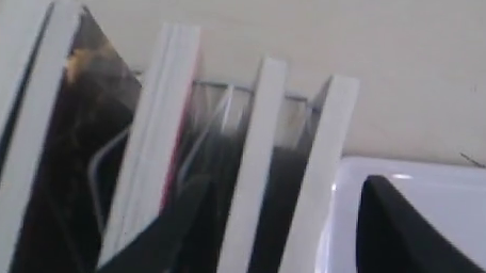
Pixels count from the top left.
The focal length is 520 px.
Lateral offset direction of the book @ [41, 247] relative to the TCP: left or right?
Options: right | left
left
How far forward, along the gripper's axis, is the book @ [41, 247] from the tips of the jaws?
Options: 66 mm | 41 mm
66 mm
